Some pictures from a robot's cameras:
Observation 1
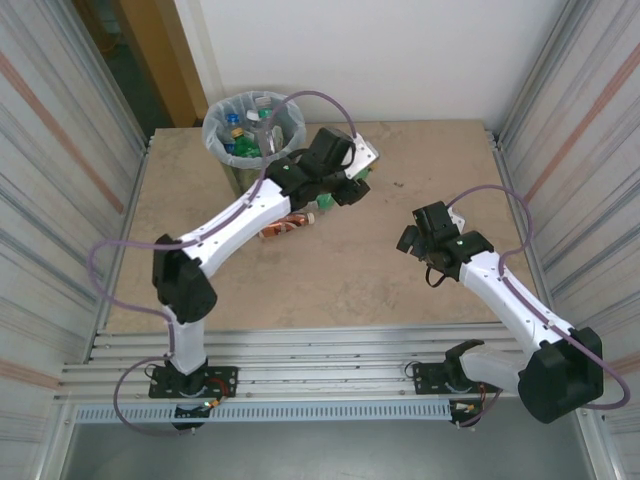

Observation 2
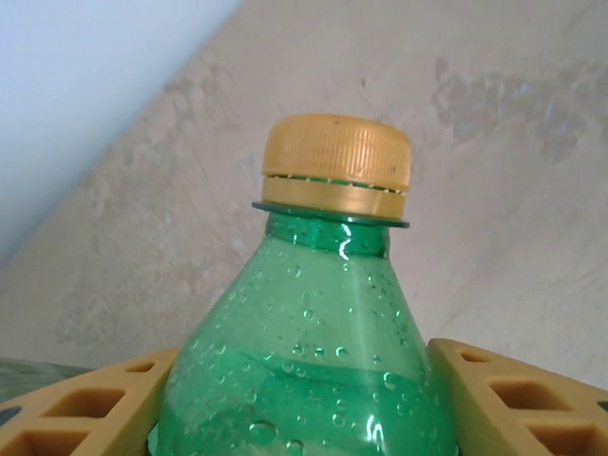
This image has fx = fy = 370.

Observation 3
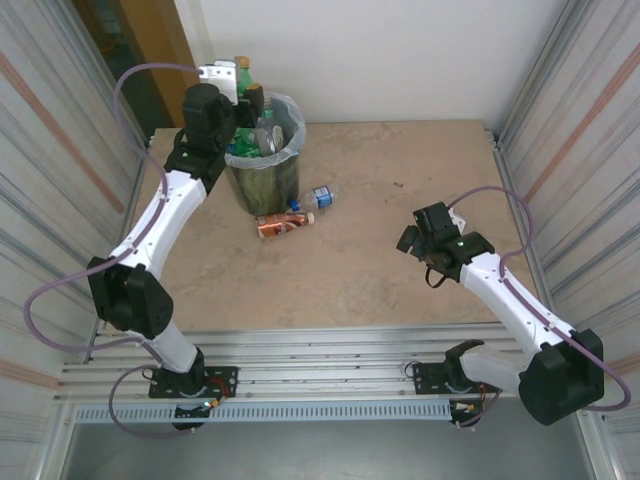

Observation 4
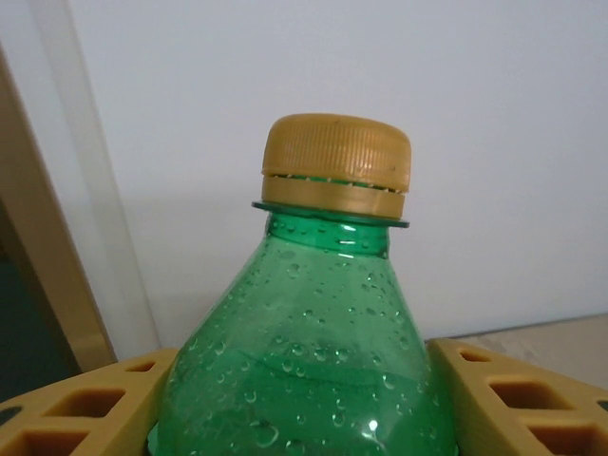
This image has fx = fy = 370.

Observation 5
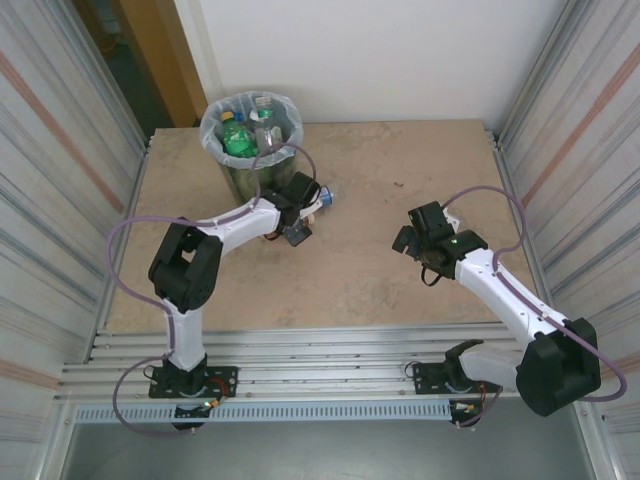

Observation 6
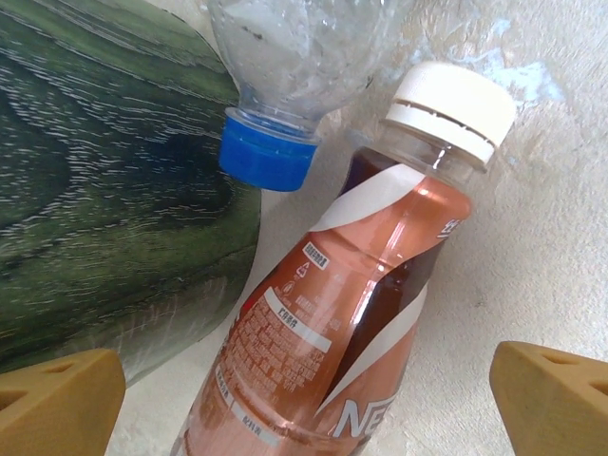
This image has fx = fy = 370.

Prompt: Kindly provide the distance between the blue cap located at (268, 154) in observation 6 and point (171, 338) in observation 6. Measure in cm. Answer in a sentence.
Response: The actual distance between the blue cap located at (268, 154) in observation 6 and point (171, 338) in observation 6 is close to 8.0 cm.

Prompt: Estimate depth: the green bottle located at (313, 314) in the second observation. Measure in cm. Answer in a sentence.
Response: The green bottle located at (313, 314) in the second observation sits 7.0 cm from the camera.

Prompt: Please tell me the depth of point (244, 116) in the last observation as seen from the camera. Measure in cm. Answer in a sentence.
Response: The scene depth at point (244, 116) in the last observation is 10.9 cm.

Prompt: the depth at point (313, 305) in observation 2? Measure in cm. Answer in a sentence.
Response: Point (313, 305) in observation 2 is at a depth of 7.2 cm.

